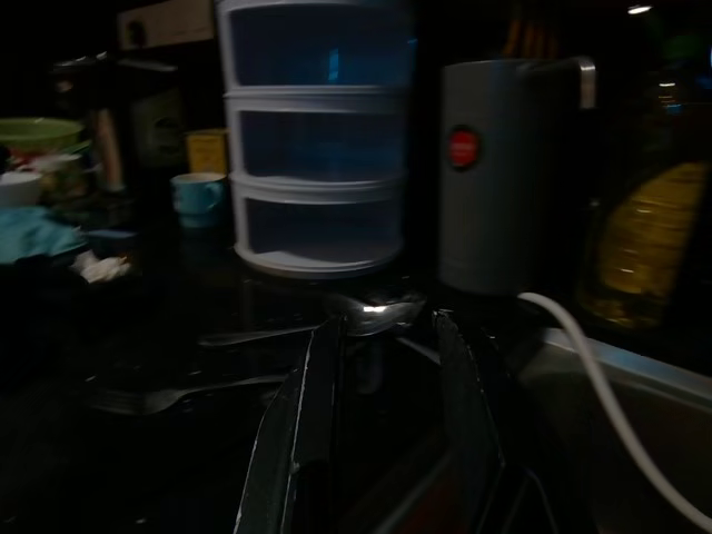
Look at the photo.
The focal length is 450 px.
What is the distance between the camera and the spoon seen at <379, 310>? Tell me briefly. It's 16.4 inches away.
Is the distance from the camera to the spot at <478, 513> greater than the distance to the spot at <645, 389>? Yes or no? No
Distance, the spot at <149, 359> to the spot at <585, 280>? Tell me briefly. Looks like 17.0 inches.
How much is the distance from the spot at <402, 475> to the spoon seen at <379, 310>? Tell me briefly. Around 6.4 inches.
The spot at <585, 280> — depth? Tell me briefly. The spot at <585, 280> sits about 18.6 inches away.
Report the point-to-point distance between the spot at <234, 118> and the spot at <228, 246>. Tell me briefly. I'd say 7.8 inches.
Camera distance of the spot at <234, 118>? Tell me briefly. Estimated at 20.3 inches.
Would you say the spot at <402, 475> is behind the spot at <228, 246>, depth-wise, from the camera's view? Yes or no? No
